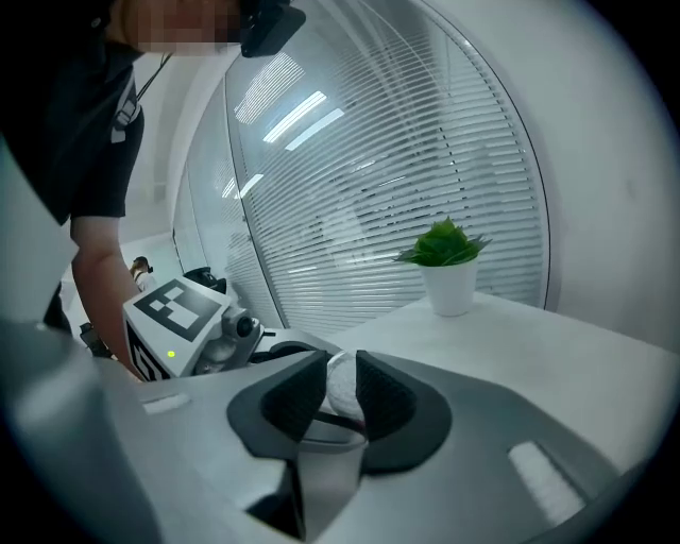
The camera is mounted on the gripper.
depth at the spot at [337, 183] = 49 centimeters.
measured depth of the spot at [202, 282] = 87 centimeters.
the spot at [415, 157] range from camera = 36 centimeters.
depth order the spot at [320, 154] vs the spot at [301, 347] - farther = The spot at [320, 154].
